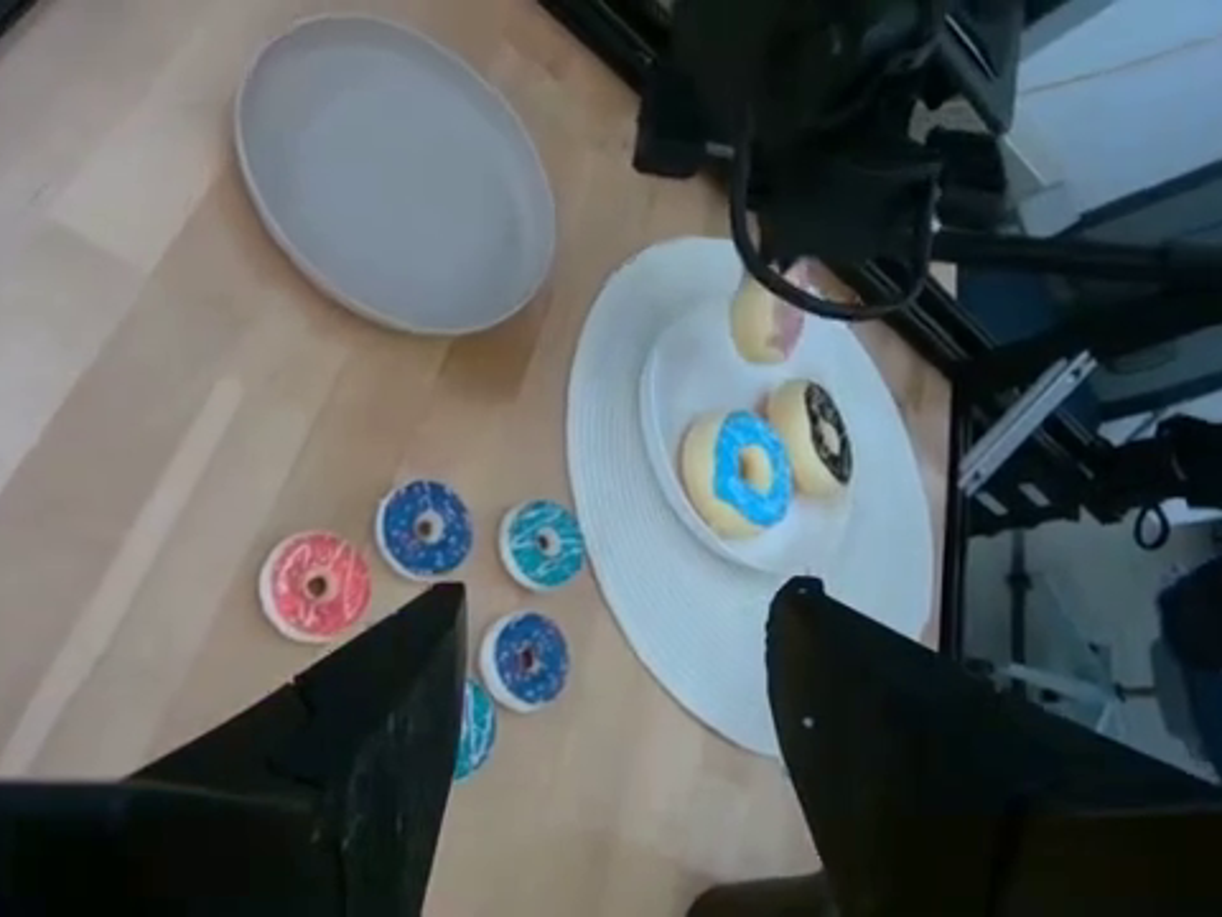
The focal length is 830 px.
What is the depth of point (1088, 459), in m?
0.828
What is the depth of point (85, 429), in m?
0.335
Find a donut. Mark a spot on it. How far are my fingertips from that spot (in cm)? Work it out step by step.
Where the fingertips would meet: pixel (618, 612), depth ≈ 11.0 cm
Donut: pixel (734, 457), depth ≈ 51.3 cm
Ahead = object depth - fingertip depth = 51.3 - 11.0 = 40.3 cm
Right of the fingertips ≈ 10.9 cm
Down from the fingertips ≈ -2.6 cm
Distance = √(ahead² + right² + down²) = √(40.3² + 10.9² + (-2.6)²) = 41.8 cm
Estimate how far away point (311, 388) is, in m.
0.398
